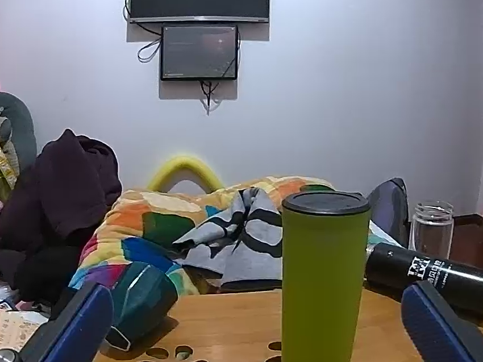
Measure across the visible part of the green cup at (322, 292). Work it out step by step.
Actual size ≈ 5.9 cm
Edge pixels: (282, 292), (361, 292)
Size in the image = 361 - 282 = 79 px
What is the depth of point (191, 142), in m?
1.872
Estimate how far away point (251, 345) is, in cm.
35.4
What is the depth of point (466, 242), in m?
2.096
